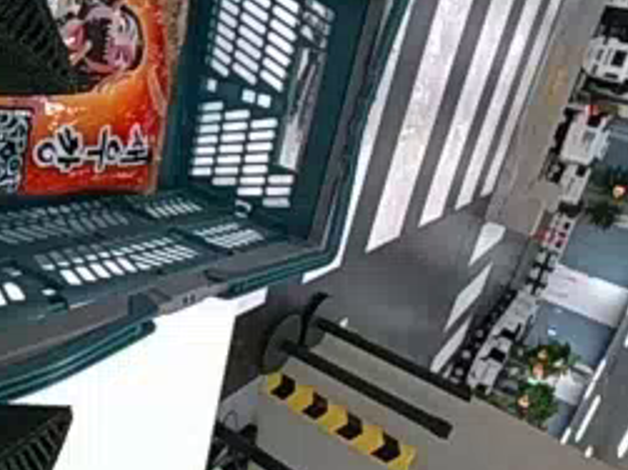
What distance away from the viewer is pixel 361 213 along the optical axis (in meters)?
2.76

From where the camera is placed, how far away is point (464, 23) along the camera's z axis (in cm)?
297.4

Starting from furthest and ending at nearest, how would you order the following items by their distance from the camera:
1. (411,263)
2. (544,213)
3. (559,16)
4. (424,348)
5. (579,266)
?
(579,266) > (544,213) > (424,348) > (559,16) > (411,263)

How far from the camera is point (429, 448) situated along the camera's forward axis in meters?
2.50

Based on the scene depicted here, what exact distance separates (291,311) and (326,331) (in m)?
0.41

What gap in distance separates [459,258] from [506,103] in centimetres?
148.1

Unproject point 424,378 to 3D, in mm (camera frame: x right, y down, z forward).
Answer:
(540, 715, 2716)

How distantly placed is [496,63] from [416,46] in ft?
4.71

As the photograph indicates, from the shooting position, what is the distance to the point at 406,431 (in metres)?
2.57

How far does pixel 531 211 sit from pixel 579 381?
15.667 ft

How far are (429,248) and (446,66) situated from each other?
153.9cm

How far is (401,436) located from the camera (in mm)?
2541

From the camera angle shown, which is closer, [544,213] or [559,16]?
[559,16]

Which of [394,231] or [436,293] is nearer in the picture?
[394,231]

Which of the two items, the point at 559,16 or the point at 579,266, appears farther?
the point at 579,266

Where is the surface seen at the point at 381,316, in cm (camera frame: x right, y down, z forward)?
(45.6, 56.0, 375.5)

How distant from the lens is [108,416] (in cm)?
48.3

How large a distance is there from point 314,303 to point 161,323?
2.20m

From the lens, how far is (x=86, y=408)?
457 mm

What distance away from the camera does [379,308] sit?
3.62 metres

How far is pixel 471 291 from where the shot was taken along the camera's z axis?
6.33 meters

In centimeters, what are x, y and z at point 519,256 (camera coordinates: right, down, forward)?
(319.4, 33.8, 870.3)

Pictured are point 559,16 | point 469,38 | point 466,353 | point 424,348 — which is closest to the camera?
point 469,38
